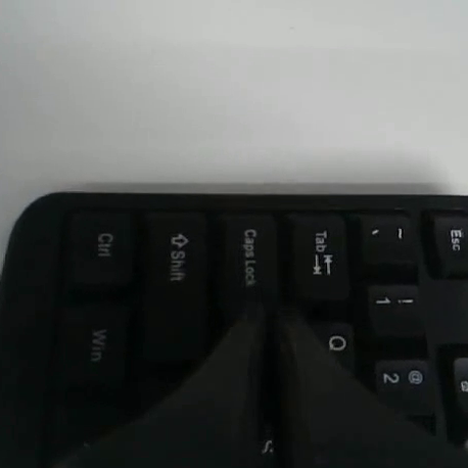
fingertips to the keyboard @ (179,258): left by 2.3 cm / up by 2.0 cm / forward by 1.9 cm
